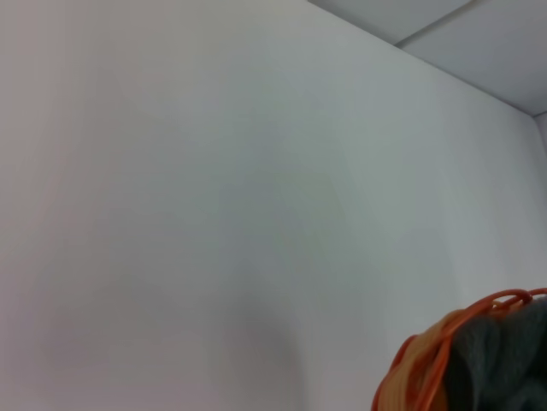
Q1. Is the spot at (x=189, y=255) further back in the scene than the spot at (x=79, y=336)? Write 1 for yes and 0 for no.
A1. 1

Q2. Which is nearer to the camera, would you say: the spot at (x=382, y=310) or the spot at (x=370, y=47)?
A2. The spot at (x=382, y=310)

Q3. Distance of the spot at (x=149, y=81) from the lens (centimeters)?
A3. ~24.1 cm

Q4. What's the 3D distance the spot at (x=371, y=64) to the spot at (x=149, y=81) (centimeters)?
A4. ~19.1 cm

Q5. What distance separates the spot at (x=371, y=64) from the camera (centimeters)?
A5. ~37.6 cm

